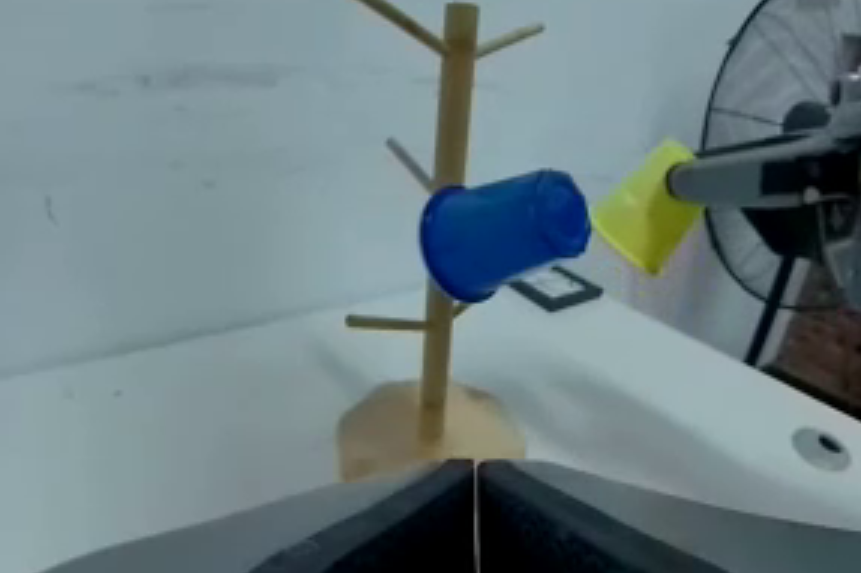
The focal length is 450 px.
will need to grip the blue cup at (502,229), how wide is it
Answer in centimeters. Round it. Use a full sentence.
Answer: A gripper closing on the blue cup at (502,229) needs an opening of about 5 centimeters.
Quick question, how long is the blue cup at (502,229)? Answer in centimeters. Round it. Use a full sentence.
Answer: The span of the blue cup at (502,229) along its longest direction is 9 centimeters.
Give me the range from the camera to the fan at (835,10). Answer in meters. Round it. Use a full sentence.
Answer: The camera sees the fan at (835,10) at a depth of 0.71 meters.
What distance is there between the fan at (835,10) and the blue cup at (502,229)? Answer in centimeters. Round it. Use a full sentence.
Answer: Between the fan at (835,10) and the blue cup at (502,229), the distance is 100 centimeters.
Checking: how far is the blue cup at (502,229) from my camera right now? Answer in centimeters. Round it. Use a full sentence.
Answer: The blue cup at (502,229) sits 23 centimeters from the camera.
